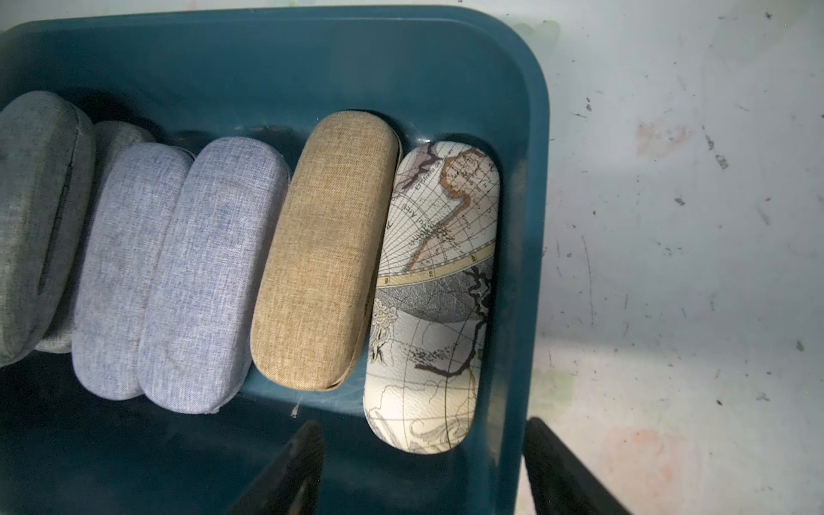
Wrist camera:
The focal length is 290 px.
### Tell me how far the end effector's fingertips are from the dark teal plastic tub at (198, 76).
roughly 23.3cm

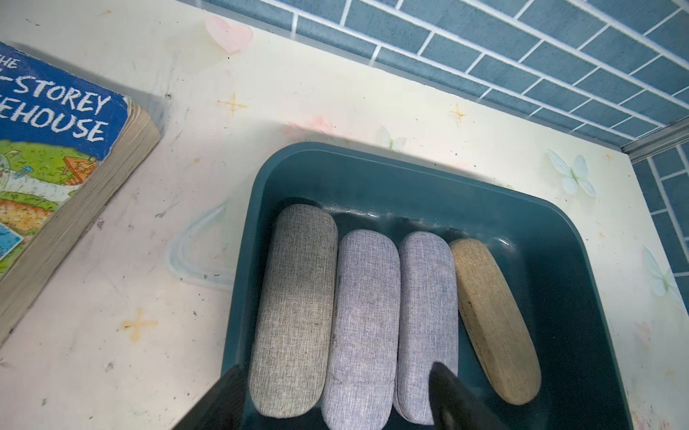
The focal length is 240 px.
### Tell me how far the end effector's fingertips are from the dark teal storage box at (393, 197).
roughly 18.8cm

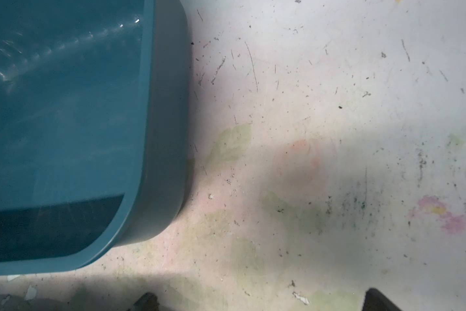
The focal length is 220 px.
### Tell me how far the end effector's fingertips are from the dark teal plastic tub at (64, 51).
roughly 34.6cm

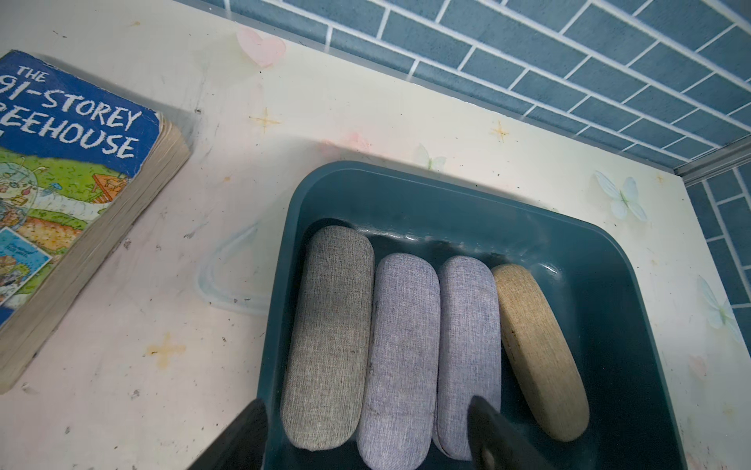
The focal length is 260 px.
### Tell me how far the end effector's fingertips are from the dark teal storage box at (431, 219).
roughly 19.6cm

